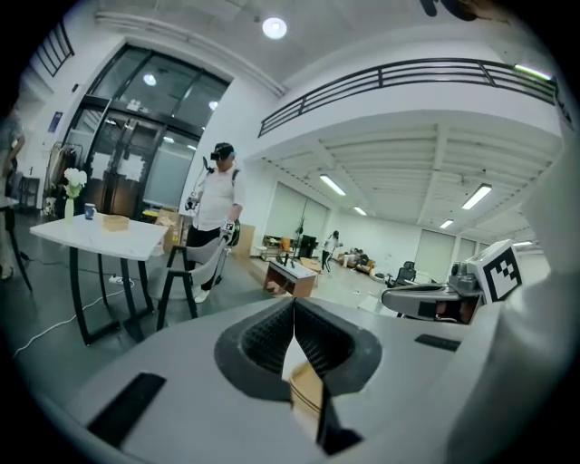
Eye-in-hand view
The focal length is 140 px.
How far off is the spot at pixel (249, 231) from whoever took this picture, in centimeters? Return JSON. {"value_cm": 369.7}
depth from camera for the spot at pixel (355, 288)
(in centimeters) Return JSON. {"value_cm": 347.2}
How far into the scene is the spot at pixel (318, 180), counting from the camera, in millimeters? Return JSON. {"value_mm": 4193}
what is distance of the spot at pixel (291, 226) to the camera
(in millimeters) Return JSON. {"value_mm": 4922}
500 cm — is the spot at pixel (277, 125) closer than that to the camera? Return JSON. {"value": true}
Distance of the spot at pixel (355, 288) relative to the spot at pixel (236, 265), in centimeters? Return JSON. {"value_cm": 318.0}
